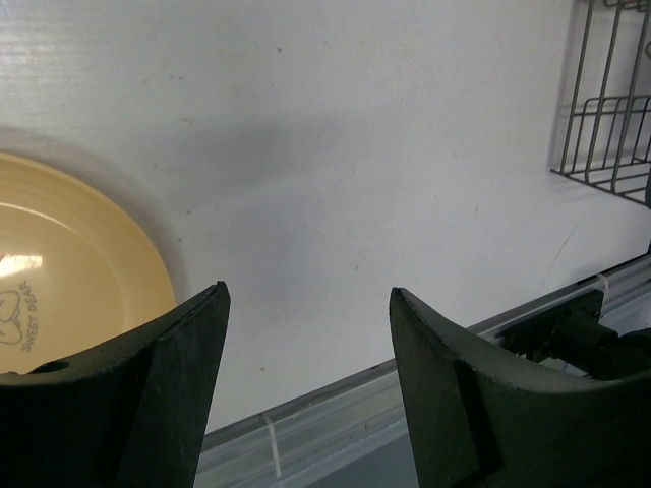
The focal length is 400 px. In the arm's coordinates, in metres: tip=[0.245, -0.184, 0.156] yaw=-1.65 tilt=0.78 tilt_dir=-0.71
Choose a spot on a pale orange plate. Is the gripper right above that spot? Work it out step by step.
Pale orange plate: pixel (84, 277)
Going straight down, the gripper lands at: (207, 220)
Offset right in the picture ≈ -0.077 m
Offset up in the picture ≈ -0.026 m
Picture right, in the arm's axes = (cos(yaw), sin(yaw)) = (cos(-1.65), sin(-1.65)) = (-0.079, -0.997)
Picture up, in the arm's axes = (-sin(yaw), cos(yaw)) = (0.997, -0.079)
Move = offset right × picture right + offset up × picture up = -0.077 × (-0.079, -0.997) + (-0.026) × (0.997, -0.079) = (-0.020, 0.079) m
New position = tip + move = (0.245, -0.184) + (-0.020, 0.079) = (0.225, -0.105) m
Distance to move = √((-0.020)² + 0.079²) = 0.081 m
Lined up (within 0.02 m)? 0.081 ≥ 0.02, so no
